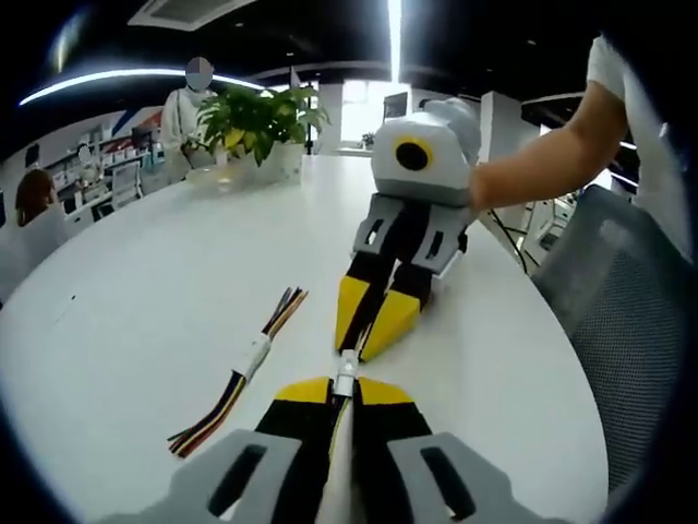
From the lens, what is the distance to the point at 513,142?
3.15 metres

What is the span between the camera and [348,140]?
458.7 centimetres

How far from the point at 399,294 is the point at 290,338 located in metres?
0.08

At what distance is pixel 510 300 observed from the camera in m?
0.19

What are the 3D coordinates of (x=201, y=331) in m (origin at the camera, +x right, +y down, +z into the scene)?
(-0.110, 0.045, 0.146)

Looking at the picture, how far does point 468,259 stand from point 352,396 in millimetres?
232

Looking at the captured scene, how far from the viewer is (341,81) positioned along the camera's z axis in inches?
155.77

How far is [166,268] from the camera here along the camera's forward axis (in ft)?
0.71

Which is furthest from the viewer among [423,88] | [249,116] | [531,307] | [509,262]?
[423,88]

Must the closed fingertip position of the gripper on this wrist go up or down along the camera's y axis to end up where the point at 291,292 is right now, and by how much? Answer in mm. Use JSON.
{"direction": "up", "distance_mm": 33}

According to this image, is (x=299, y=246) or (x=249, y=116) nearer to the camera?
(x=299, y=246)

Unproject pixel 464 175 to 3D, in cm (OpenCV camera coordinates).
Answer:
(8.1, -6.7, 13.5)

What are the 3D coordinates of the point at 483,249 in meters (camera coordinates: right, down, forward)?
(0.204, -0.033, 0.298)

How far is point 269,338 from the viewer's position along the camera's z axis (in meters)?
0.14

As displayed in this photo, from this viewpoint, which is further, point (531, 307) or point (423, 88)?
point (423, 88)

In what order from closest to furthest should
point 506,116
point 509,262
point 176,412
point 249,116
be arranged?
point 176,412 < point 509,262 < point 249,116 < point 506,116

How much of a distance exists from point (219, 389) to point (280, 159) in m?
0.59

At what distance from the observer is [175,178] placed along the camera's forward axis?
101.5 cm

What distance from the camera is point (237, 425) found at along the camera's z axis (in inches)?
3.63

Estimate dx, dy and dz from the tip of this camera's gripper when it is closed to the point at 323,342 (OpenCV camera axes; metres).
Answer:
(-0.013, -0.003, 0.025)

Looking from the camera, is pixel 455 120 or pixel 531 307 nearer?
pixel 455 120

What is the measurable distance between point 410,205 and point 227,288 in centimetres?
17.6

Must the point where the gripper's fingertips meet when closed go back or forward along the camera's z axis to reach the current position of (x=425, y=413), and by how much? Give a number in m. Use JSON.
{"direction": "back", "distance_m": 0.019}

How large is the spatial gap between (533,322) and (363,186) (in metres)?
0.53

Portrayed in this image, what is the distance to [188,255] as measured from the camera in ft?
0.79

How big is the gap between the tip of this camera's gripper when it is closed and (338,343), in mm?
16

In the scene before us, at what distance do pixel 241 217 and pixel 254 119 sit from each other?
0.31 m
